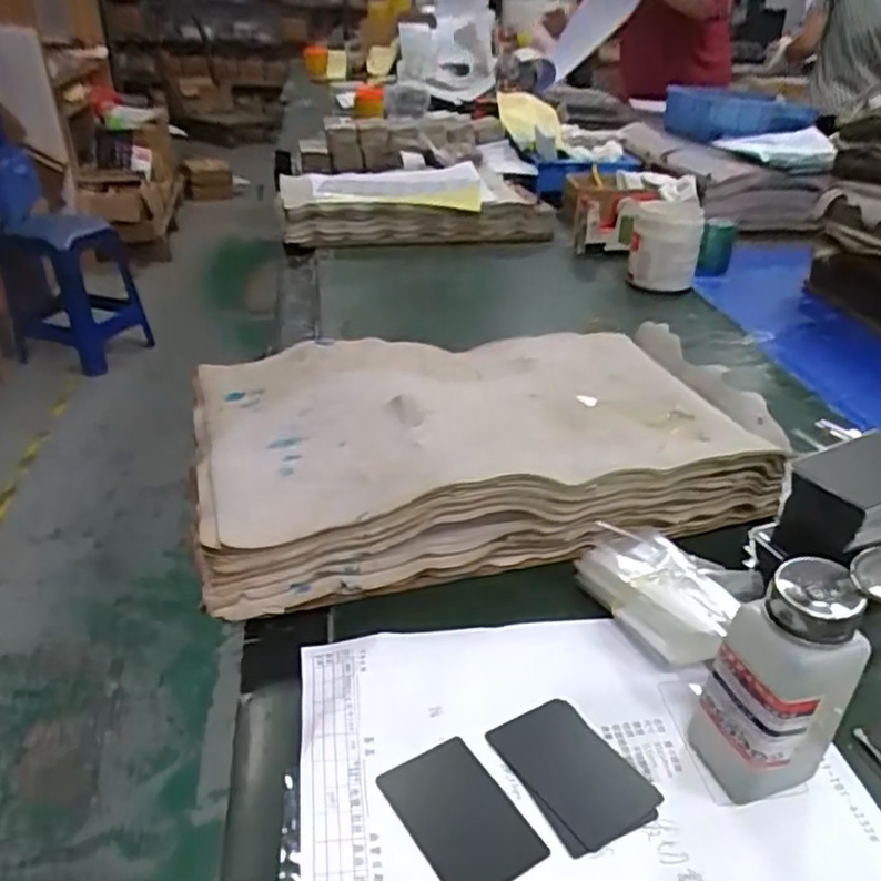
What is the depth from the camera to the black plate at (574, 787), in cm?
40.4
